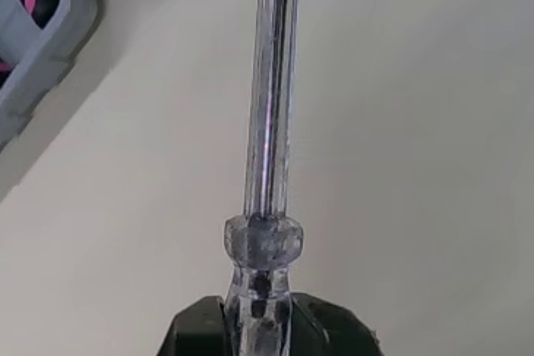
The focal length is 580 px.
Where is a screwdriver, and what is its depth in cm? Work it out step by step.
Location: (261, 238)
Edge pixels: (226, 242), (302, 242)
Size in the image = 302 − 226 = 76 px
Physical size ≈ 1.3 cm
Depth = focal length × physical size / size in the image = 580 × 1.3 / 76 = 9.9 cm
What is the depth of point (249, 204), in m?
0.10
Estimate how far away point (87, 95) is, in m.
0.19
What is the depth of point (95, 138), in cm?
19.4
